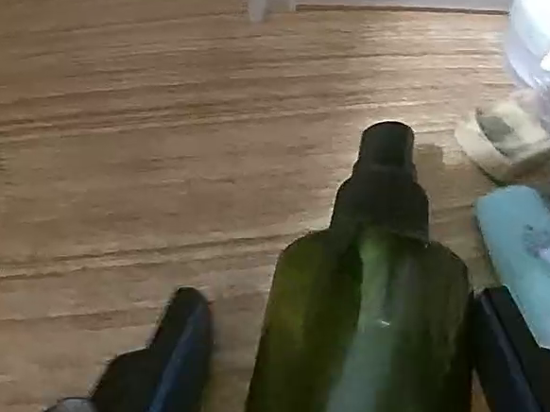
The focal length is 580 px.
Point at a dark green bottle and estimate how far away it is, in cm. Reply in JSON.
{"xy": [356, 410], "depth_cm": 8.1}
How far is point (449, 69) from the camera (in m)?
0.20
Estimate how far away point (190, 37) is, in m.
0.20
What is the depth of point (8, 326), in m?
0.12
